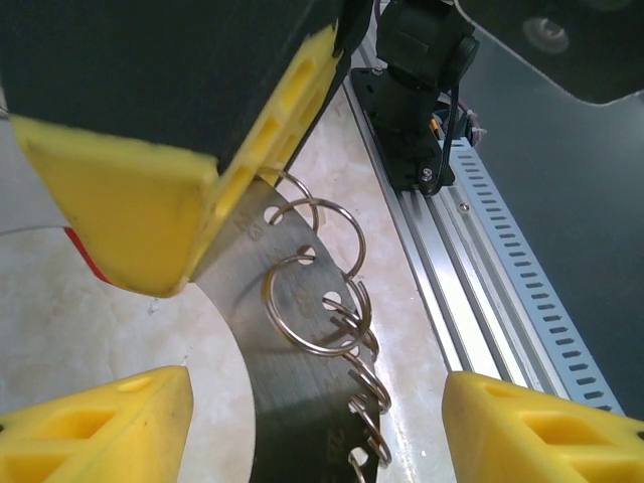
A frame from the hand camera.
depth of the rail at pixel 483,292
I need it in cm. Somewhere near 34.9 cm.
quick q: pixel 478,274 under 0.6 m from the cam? yes
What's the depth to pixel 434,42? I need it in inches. I'd say 13.2 in.
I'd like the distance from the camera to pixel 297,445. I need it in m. Roughly 0.087 m.
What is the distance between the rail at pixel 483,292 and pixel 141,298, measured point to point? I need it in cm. About 28.6 cm apart.
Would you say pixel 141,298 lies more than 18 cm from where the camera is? yes
